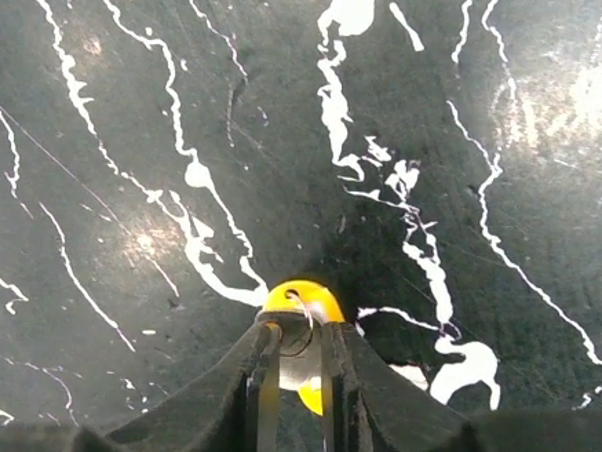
(1) From this vantage point, how far off is the spot at (x=597, y=364)? Answer in a sentence.
Solution: It's 14.0 centimetres away.
(2) From where this photo was taken, how far away is the yellow-headed key seen at (x=305, y=299)? Answer in a sentence.
Solution: The camera is 14.8 centimetres from the yellow-headed key seen at (x=305, y=299).
(3) How far does the camera sit from the spot at (x=200, y=204)? Answer in a sentence.
Solution: It's about 14.8 centimetres away.
(4) Work out how far the spot at (x=227, y=8) is from the camera's viewpoint. Answer in a sentence.
Solution: That's 12.6 centimetres.
(5) What's the distance from my viewpoint to the spot at (x=543, y=335)? Answer in a sentence.
Solution: I'd estimate 14.1 centimetres.
(6) What's the depth of the spot at (x=273, y=72) in this frame? Answer in a sentence.
Solution: The spot at (x=273, y=72) sits about 12.9 centimetres away.
(7) Checking: how far is the spot at (x=357, y=207) from my camera right now? Tell me briefly.
Solution: 13.8 centimetres, roughly.
